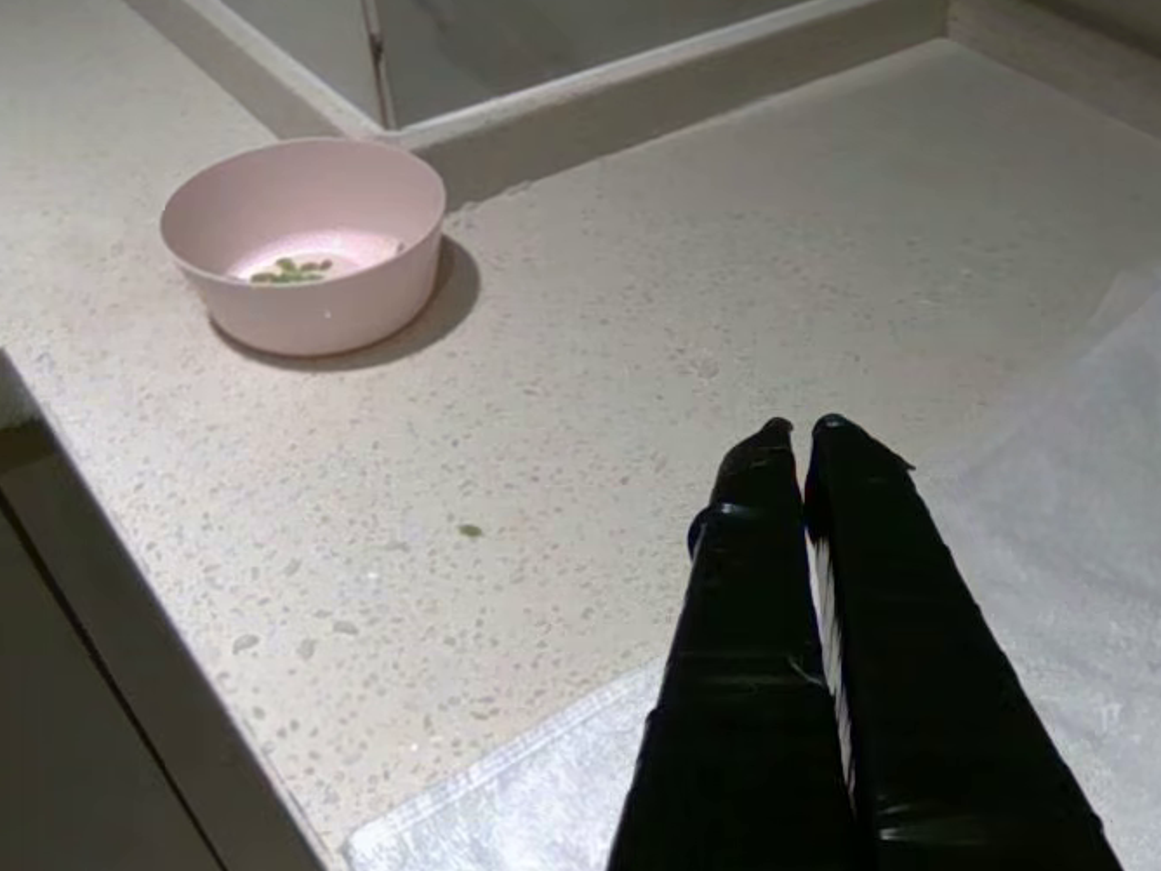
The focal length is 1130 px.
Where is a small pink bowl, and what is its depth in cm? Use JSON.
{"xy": [299, 230], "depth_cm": 54.0}
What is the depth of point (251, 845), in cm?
80.3
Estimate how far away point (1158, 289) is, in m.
0.515
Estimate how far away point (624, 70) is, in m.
0.596
